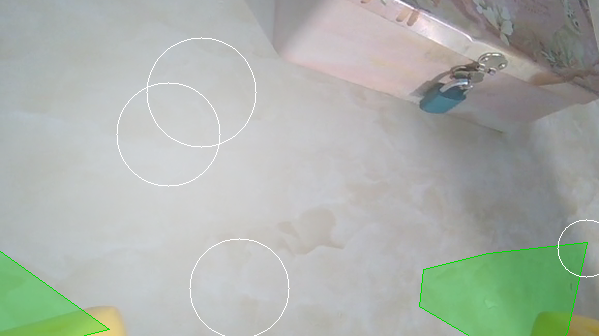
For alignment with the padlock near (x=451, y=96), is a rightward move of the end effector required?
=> Yes.
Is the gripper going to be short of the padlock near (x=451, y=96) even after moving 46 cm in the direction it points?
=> No.
